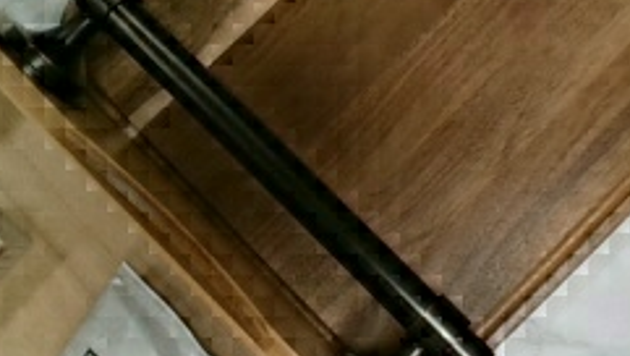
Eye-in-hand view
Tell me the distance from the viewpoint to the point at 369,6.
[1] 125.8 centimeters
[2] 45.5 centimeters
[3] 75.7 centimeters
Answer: 2
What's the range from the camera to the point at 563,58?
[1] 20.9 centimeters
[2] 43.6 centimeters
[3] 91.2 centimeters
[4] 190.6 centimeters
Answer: 2
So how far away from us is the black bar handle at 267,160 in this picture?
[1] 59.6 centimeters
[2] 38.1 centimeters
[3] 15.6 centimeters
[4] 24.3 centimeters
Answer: 2
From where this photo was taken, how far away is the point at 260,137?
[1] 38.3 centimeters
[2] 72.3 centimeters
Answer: 1
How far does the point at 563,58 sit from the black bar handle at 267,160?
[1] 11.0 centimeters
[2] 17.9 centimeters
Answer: 2
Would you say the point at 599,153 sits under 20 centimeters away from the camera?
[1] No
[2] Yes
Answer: 1
